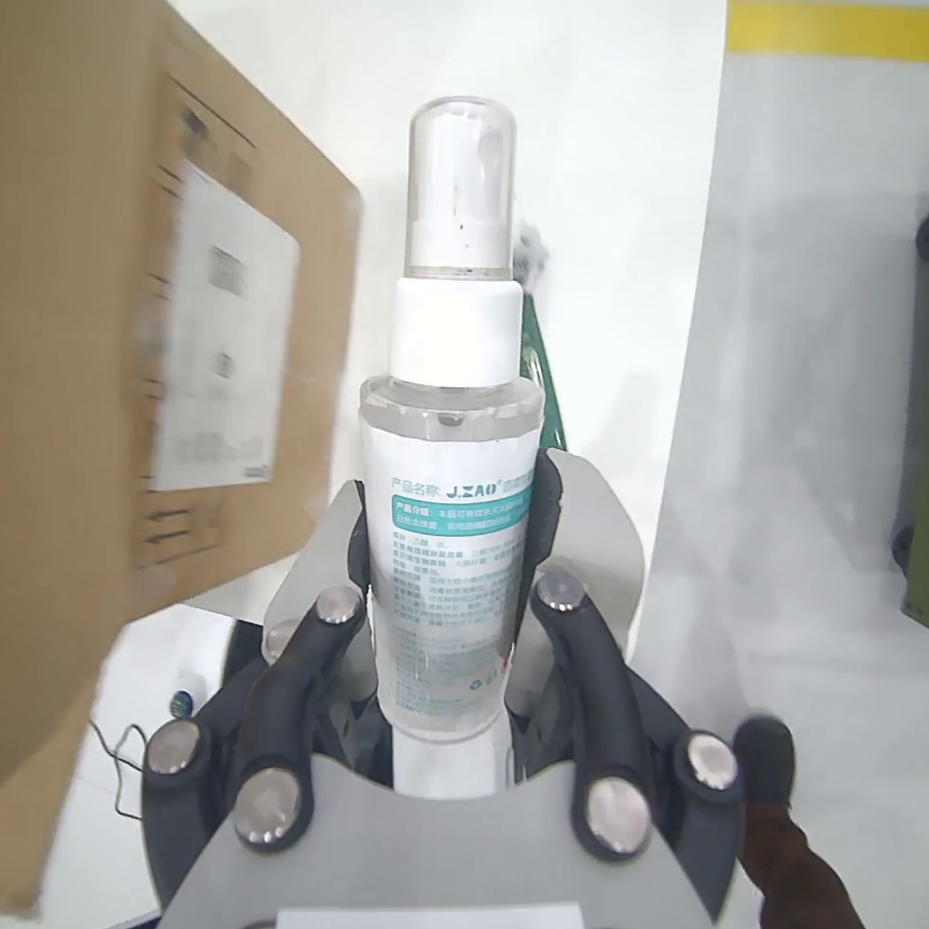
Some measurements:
Prompt: Guess the length of the bottle at <451, 426>. (Unit: centimeters) Number only.
Response: 14.4

Prompt: Any idea how wide the bottle at <451, 426> is, in centimeters? Number only.
Response: 3.8

Prompt: How far is the brown cardboard box at <26, 143> away from the bottle at <451, 426>, in centimeters? Number only.
Response: 14.6

